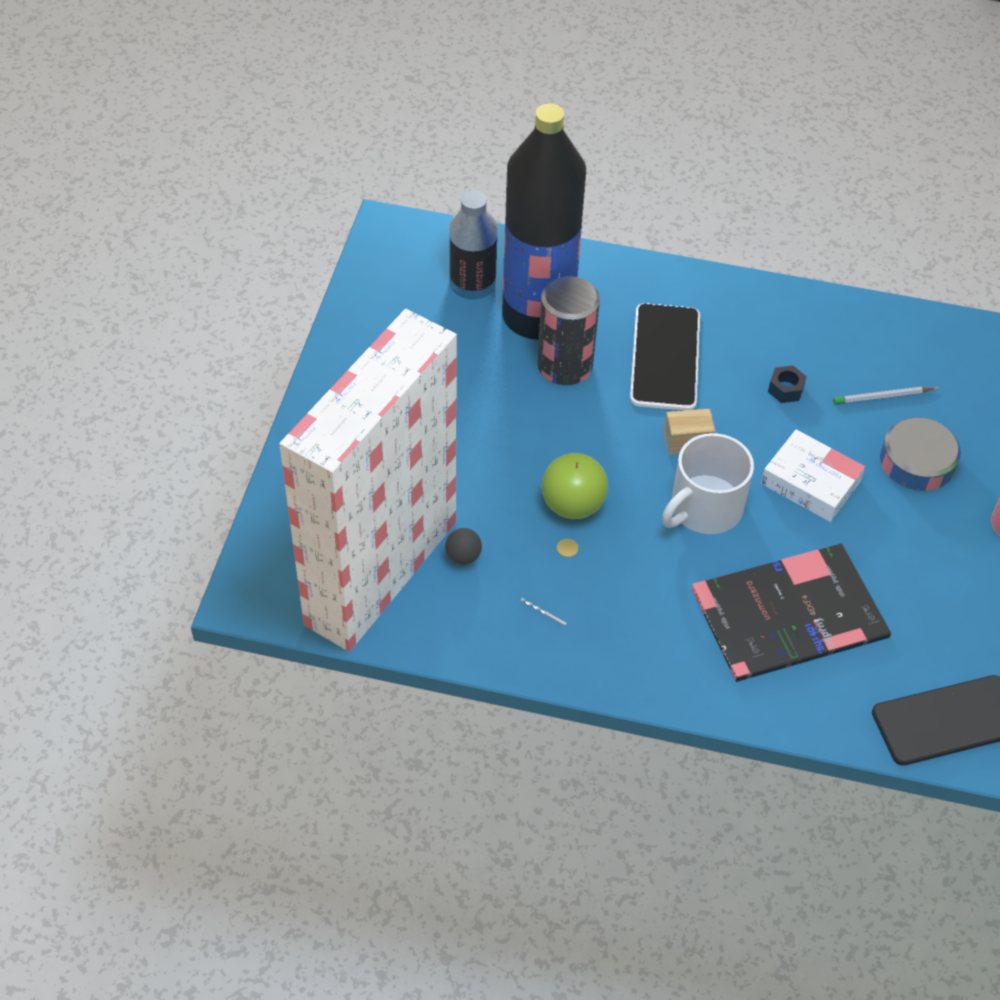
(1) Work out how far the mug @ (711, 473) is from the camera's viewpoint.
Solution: 1.88 metres
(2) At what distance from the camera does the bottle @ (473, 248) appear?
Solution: 1.97 metres
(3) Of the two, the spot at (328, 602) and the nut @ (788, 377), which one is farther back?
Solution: the nut @ (788, 377)
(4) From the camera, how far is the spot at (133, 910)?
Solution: 2.38 metres
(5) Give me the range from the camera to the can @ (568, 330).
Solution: 1.88 metres
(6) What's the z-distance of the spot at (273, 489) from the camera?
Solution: 1.86 metres
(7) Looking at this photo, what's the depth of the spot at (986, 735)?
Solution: 1.69 metres
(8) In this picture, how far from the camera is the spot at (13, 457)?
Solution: 2.85 metres
